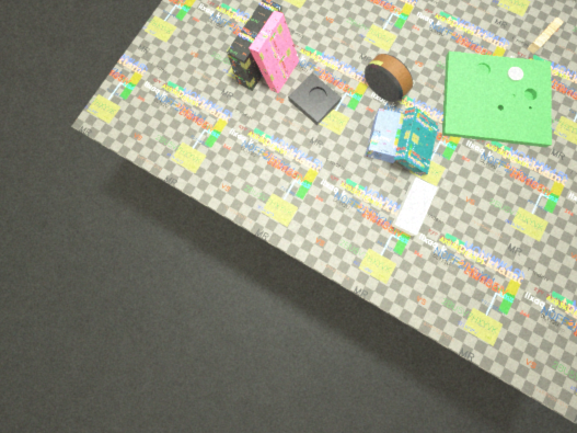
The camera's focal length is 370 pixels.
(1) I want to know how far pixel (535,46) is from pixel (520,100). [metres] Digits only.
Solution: 0.11
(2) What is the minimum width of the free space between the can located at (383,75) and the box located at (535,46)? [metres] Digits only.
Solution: 0.25
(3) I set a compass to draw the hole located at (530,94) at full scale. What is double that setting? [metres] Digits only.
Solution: 0.02
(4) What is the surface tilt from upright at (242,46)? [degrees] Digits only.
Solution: 90
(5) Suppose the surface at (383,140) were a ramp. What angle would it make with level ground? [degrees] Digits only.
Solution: 0
